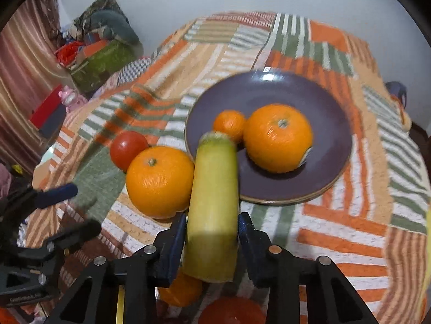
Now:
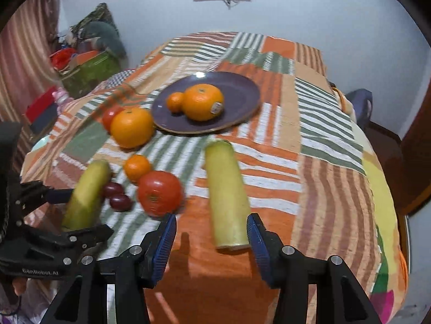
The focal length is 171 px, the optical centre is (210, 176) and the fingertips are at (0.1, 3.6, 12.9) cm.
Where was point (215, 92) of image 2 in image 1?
[304, 127]
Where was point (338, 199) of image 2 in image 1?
[408, 281]
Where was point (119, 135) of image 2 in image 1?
[141, 199]
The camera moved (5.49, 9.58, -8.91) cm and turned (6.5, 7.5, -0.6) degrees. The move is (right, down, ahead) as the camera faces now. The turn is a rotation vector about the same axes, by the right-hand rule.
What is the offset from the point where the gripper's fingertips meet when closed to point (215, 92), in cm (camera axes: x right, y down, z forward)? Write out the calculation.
In image 1: (304, 127)
Lens distortion: too large to triangulate
Depth by eye ~ 22.5 cm
Right of the camera ~ 0.7 cm
Down from the camera ~ -12.2 cm
Offset = (right, down, depth) - fingertips = (0.7, -12.2, 22.5) - (0.1, 3.6, 12.9) = (0.6, -15.8, 9.6) cm
Between the fingers? no
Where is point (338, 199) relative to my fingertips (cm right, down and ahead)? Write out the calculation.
In image 1: (408, 281)
Lens distortion: too large to triangulate
Depth by eye ~ 15.5 cm
Right of the camera ~ 14.9 cm
Down from the camera ~ 2.6 cm
Offset = (right, down, depth) - fingertips = (14.9, 2.6, 15.5) - (0.1, 3.6, 12.9) = (14.8, -1.0, 2.6) cm
Between the fingers? no
